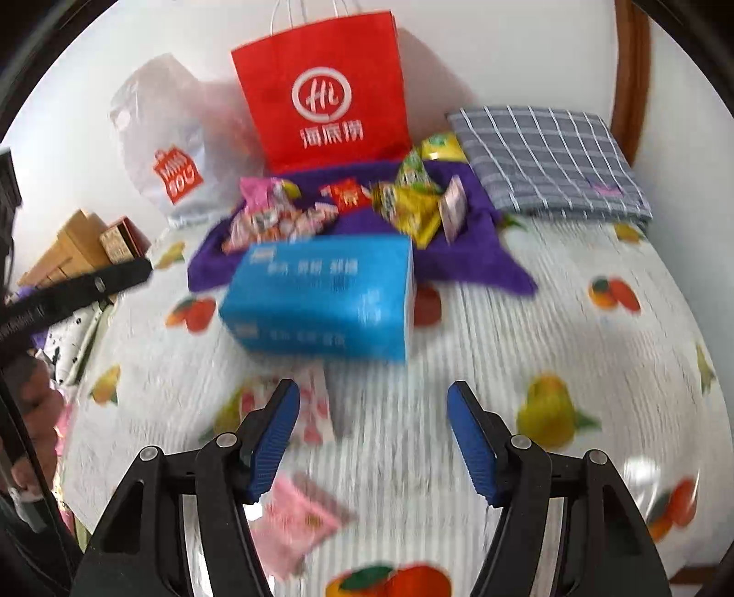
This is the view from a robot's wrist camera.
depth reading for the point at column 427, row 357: 0.22 m
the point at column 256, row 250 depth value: 0.24 m
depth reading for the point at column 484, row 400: 0.19 m
